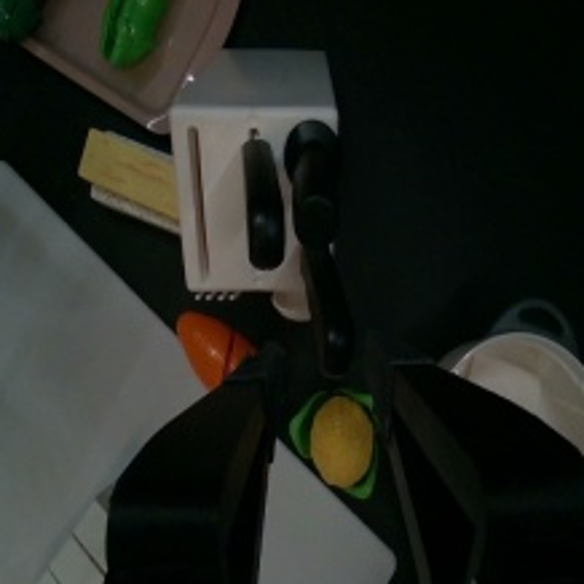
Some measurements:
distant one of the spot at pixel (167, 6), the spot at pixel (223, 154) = The spot at pixel (167, 6)
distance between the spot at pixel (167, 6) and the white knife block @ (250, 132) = 18.8 centimetres
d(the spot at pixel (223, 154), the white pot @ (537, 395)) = 24.3 centimetres
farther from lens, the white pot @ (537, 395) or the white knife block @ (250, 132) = The white pot
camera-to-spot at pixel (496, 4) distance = 31.5 centimetres
